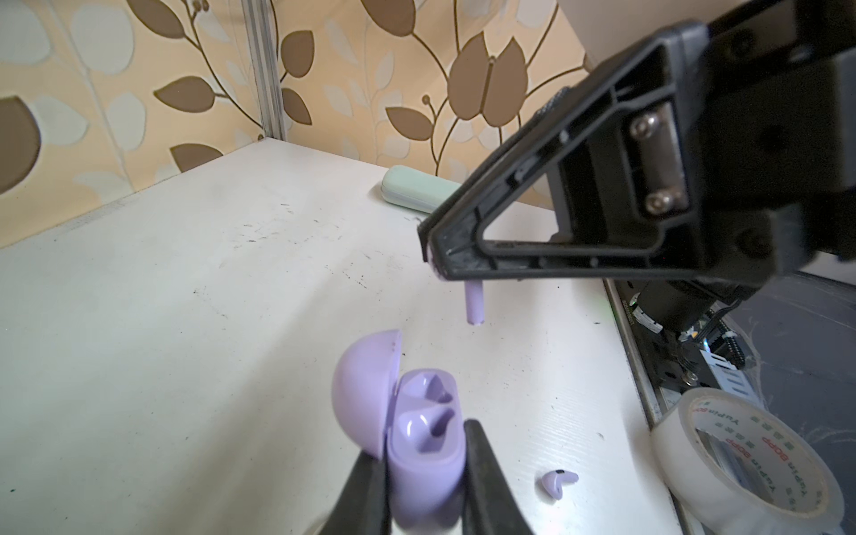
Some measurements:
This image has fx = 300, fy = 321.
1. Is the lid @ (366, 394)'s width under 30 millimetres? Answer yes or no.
Yes
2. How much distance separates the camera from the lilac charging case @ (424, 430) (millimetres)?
80 millimetres
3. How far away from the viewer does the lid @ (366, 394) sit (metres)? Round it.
0.08 metres
